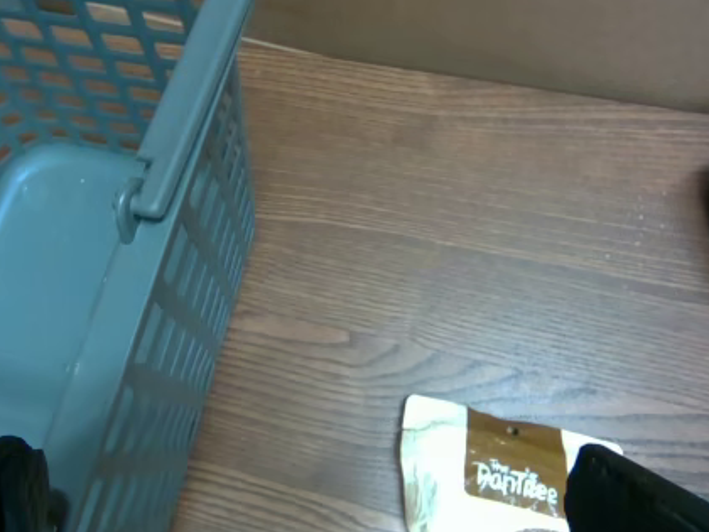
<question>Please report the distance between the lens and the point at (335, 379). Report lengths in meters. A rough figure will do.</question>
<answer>Looks like 0.42 m.</answer>
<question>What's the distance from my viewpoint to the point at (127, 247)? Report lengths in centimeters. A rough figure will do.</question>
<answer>Maybe 16 cm.</answer>
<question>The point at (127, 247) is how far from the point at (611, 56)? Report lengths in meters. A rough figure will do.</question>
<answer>About 0.44 m, straight-line.</answer>
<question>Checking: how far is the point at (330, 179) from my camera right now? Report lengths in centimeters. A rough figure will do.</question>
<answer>48 cm, roughly.</answer>
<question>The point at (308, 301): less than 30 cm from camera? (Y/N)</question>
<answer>N</answer>
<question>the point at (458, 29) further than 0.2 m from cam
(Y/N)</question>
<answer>Y</answer>
